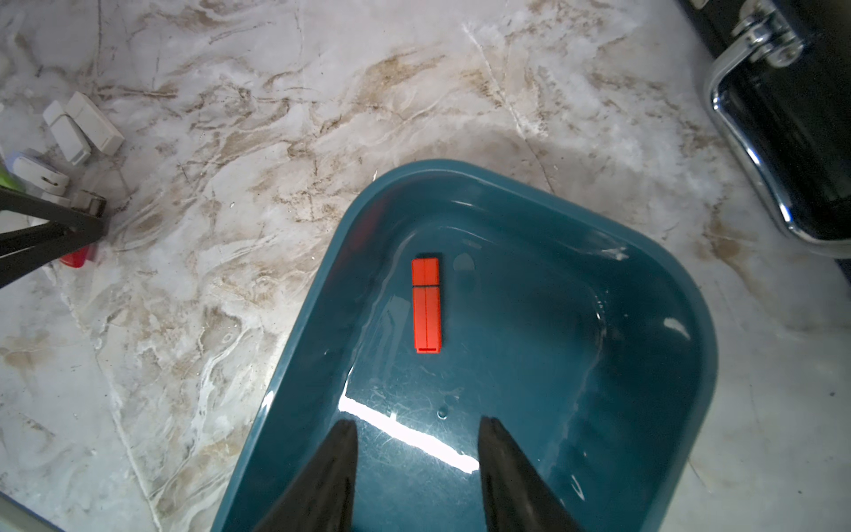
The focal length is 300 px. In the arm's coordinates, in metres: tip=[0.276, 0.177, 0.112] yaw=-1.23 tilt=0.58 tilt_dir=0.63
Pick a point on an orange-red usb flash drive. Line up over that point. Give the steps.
Orange-red usb flash drive: pixel (423, 267)
Where the gripper would land: (448, 367)
Offset right in the image ≈ -0.014 m
Offset up in the image ≈ 0.058 m
Image right, in the arm's axes = (cos(yaw), sin(yaw)) = (cos(-1.23), sin(-1.23)) = (0.334, -0.942)
Image up, in the arm's axes = (-sin(yaw), cos(yaw)) = (0.942, 0.334)
Move = offset right · image right + offset up · image up = -0.014 · (0.334, -0.942) + 0.058 · (0.942, 0.334) = (0.050, 0.033) m
New position = tip + move = (0.276, 0.177) + (0.050, 0.033) = (0.326, 0.210) m
Distance to move = √(0.050² + 0.033²) = 0.060 m
Lined up before moving (within 0.02 m)? 0.060 ≥ 0.02, so no
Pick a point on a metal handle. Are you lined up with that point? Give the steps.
Metal handle: pixel (769, 41)
Where the gripper would land: (448, 367)
Offset right in the image ≈ 0.153 m
Offset up in the image ≈ 0.154 m
Image right, in the arm's axes = (cos(yaw), sin(yaw)) = (cos(-1.23), sin(-1.23)) = (0.334, -0.942)
Image up, in the arm's axes = (-sin(yaw), cos(yaw)) = (0.942, 0.334)
Move = offset right · image right + offset up · image up = 0.153 · (0.334, -0.942) + 0.154 · (0.942, 0.334) = (0.196, -0.093) m
New position = tip + move = (0.276, 0.177) + (0.196, -0.093) = (0.472, 0.084) m
Distance to move = √(0.196² + (-0.093)²) = 0.217 m
Lined up (within 0.02 m)? 0.217 ≥ 0.02, so no
